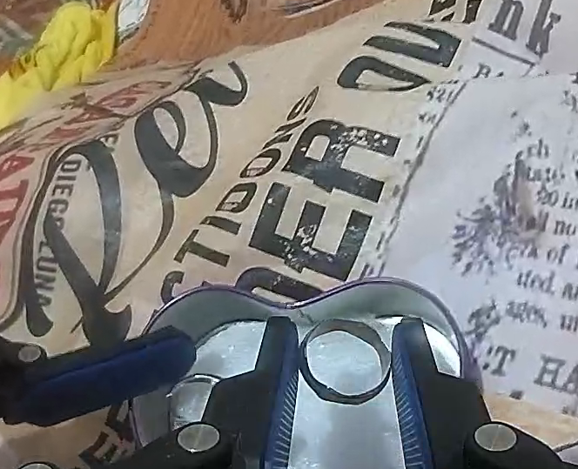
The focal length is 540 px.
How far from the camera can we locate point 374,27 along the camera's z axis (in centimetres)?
25.0

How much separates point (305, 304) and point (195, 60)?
36.5cm

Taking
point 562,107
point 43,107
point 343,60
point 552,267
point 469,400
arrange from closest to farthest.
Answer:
1. point 469,400
2. point 552,267
3. point 562,107
4. point 343,60
5. point 43,107

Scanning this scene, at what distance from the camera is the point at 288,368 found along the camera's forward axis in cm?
10.1

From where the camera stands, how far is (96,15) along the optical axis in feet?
1.90

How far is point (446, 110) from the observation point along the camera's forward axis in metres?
0.20

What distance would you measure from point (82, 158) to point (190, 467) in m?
0.23

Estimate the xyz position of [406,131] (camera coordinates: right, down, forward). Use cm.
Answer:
(4.5, -4.0, 20.4)

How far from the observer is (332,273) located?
7.91 inches

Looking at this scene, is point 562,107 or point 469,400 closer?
point 469,400

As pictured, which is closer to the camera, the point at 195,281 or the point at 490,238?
the point at 490,238

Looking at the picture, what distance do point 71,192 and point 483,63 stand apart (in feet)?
0.70

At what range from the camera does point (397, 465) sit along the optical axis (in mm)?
128

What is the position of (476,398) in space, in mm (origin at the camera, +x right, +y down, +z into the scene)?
(33, 30, 90)

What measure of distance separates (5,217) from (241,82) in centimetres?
15.7

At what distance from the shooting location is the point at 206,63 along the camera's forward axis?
0.43m

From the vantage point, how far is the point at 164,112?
28.0 centimetres
